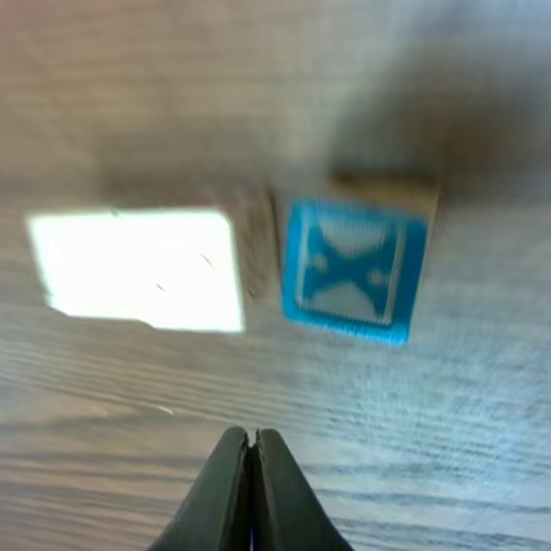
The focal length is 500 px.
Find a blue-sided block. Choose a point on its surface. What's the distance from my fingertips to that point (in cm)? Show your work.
Where the fingertips would meet: pixel (248, 455), depth ≈ 9.5 cm
Blue-sided block: pixel (354, 254), depth ≈ 11.0 cm
Ahead = object depth − fingertip depth = 11.0 − 9.5 = 1.5 cm
Right of the fingertips ≈ 2.3 cm
Down from the fingertips ≈ -3.9 cm
Total distance = √(ahead² + right² + down²) = √(1.5² + 2.3² + (-3.9)²) = 4.8 cm
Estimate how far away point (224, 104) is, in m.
0.141
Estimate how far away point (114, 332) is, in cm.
18.5
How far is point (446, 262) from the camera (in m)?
0.132
